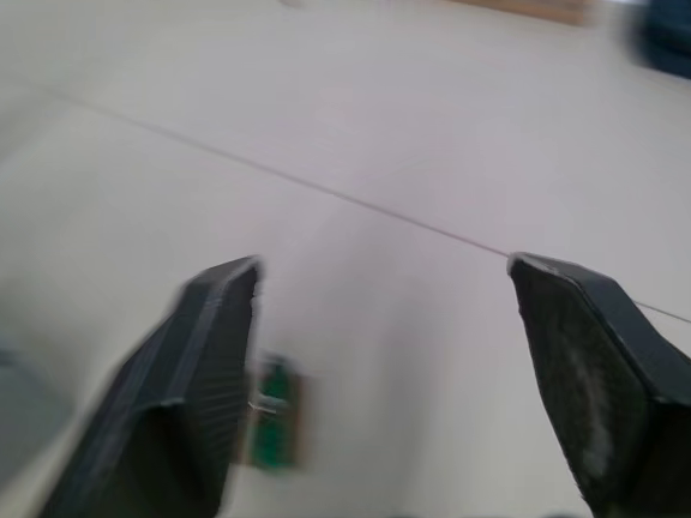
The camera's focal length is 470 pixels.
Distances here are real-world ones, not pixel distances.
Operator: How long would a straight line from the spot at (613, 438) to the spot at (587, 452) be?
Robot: 0.8 cm
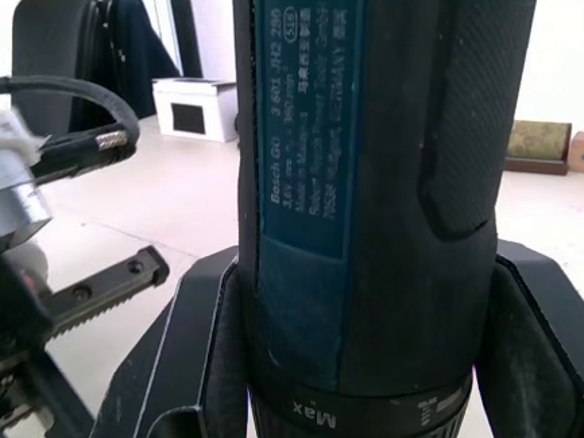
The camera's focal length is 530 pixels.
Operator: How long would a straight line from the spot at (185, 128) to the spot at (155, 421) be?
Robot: 74.4 cm
